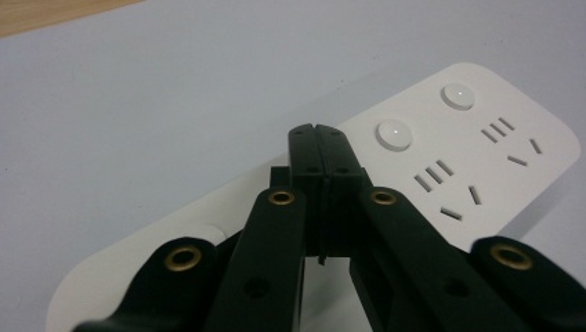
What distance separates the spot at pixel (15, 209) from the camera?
13.0 cm.

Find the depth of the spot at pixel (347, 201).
8.3 cm.

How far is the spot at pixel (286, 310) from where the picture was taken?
4.7 cm.

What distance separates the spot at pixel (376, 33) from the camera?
21.6 cm.

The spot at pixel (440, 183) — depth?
11.4 cm.

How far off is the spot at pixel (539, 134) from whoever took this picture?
13.1 cm.

